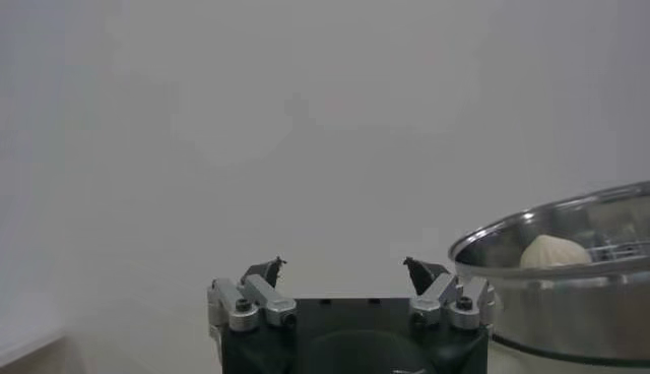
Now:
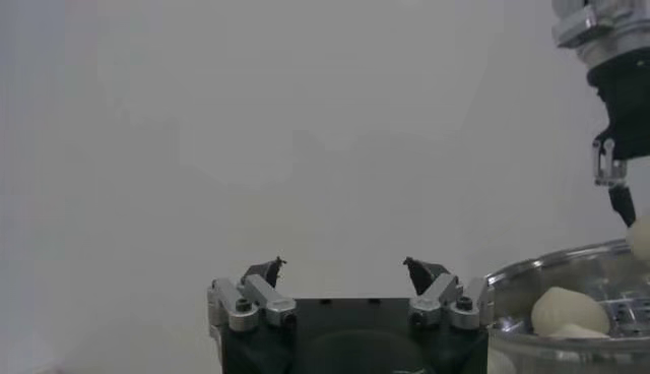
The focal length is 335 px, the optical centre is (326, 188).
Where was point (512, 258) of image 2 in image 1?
[502, 214]
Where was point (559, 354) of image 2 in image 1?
[542, 283]
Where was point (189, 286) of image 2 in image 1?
[188, 250]
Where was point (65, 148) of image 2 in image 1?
[55, 117]
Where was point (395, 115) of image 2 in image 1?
[387, 75]
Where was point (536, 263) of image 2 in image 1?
[527, 216]
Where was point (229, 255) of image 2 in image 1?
[225, 220]
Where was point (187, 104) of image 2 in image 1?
[176, 69]
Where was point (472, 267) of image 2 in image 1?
[465, 225]
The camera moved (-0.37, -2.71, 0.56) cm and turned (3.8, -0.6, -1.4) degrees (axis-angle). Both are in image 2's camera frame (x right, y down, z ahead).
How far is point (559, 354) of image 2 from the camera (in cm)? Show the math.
In image 1: (542, 283)
Lens distortion: small
Without the rotation = (542, 283) rotated by (-3.8, 0.6, 1.4) degrees = (549, 314)
Shift in y = 314 - 354 = -40 px
Pixels from centre = 314 - 188 = 126 px
Depth = (focal length × move down - pixels from centre × move ahead) / shift = (335 × (-2.71) - 126 × 0.56) / (-40) = (-907.85 - 70.56) / (-40) = -978.41 / (-40) = 24.5 cm
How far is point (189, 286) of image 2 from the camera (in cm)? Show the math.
In image 1: (188, 250)
Lens distortion: small
Without the rotation = (188, 250) rotated by (-3.8, 0.6, 1.4) degrees = (188, 270)
Shift in y = 270 - 286 = -16 px
Pixels from centre = 270 - 188 = 82 px
Depth = (focal length × move down - pixels from centre × move ahead) / shift = (335 × (-2.71) - 82 × 0.56) / (-16) = (-907.85 - 45.92) / (-16) = -953.77 / (-16) = 59.6 cm
